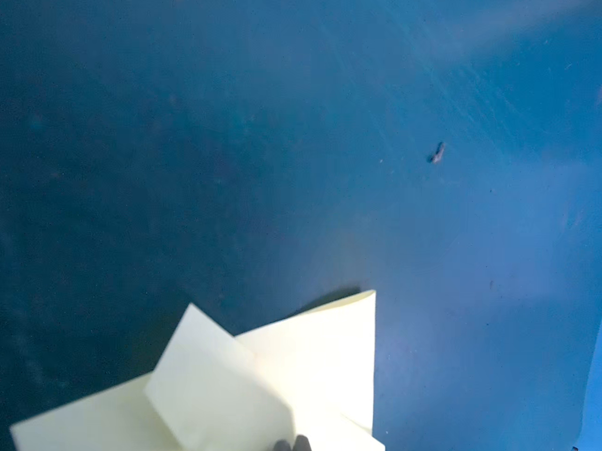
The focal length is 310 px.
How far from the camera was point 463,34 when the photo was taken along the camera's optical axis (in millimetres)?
138

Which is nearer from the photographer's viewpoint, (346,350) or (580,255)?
(346,350)

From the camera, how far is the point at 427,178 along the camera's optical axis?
13.1cm

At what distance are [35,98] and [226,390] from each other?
0.228 feet

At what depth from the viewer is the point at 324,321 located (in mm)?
98

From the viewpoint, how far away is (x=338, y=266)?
0.338 feet

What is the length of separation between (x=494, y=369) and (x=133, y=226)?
8.77 inches

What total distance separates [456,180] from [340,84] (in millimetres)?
77

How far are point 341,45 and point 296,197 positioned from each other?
0.146ft

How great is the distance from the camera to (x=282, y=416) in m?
0.086

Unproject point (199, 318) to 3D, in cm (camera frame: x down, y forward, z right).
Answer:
(2.2, 7.4, -2.5)

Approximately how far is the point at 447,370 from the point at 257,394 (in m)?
0.118

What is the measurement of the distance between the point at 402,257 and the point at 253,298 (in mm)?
68

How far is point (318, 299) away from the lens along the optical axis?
98mm

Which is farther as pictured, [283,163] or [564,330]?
[564,330]

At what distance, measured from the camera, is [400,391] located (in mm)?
130

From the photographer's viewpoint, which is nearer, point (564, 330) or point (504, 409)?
point (504, 409)

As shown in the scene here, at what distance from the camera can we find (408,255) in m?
0.127

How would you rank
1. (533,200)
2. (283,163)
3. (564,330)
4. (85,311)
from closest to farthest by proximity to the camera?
(85,311), (283,163), (533,200), (564,330)

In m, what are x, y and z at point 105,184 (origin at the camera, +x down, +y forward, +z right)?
(-0.007, 0.063, -0.040)

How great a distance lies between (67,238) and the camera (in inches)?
2.33

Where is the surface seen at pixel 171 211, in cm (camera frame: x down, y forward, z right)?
(-0.3, 7.0, -3.0)

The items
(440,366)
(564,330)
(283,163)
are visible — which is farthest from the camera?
(564,330)
